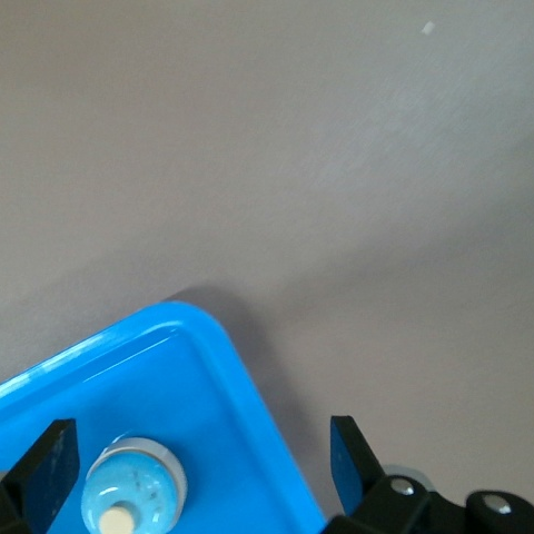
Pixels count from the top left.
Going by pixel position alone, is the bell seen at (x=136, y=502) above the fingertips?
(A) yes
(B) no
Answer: B
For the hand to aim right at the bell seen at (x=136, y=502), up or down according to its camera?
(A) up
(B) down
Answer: B
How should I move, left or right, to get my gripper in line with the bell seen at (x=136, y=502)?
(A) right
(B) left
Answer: B
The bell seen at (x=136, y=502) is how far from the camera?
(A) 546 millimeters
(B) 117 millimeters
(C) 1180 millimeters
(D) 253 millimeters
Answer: D
